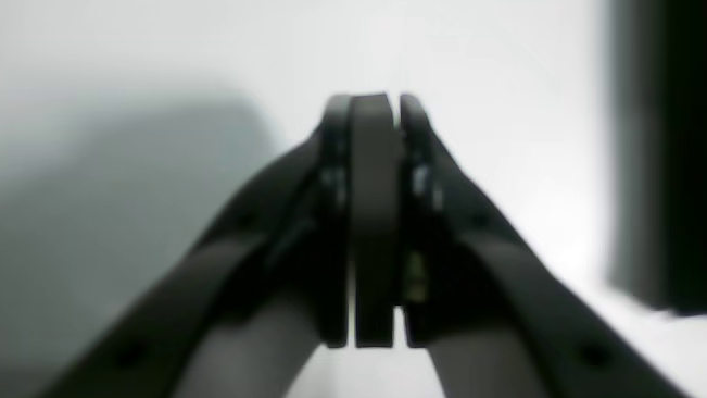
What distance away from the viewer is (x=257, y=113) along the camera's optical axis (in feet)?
0.478

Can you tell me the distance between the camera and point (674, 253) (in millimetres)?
164

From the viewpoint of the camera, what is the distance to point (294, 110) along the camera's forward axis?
14.8 centimetres

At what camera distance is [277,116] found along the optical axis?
5.78 inches

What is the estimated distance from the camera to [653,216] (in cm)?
16.2

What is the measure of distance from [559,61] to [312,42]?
68 mm

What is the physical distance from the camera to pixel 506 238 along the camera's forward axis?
8.3 centimetres

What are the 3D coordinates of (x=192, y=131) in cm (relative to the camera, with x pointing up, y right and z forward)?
(1.7, -3.9, 14.4)

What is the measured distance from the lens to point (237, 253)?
80 mm

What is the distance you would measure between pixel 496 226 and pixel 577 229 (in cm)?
8.2

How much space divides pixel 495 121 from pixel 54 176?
0.363 ft

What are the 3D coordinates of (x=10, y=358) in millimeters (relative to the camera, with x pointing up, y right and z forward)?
(-37, -80, 144)

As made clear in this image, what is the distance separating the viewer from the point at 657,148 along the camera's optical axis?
0.531 ft

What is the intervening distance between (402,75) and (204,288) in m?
0.095

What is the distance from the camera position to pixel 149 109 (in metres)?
0.142

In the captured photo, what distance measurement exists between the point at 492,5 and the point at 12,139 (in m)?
0.125

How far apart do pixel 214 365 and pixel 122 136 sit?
0.088 metres

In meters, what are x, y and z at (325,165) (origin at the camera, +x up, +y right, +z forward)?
(0.006, -0.005, 0.096)
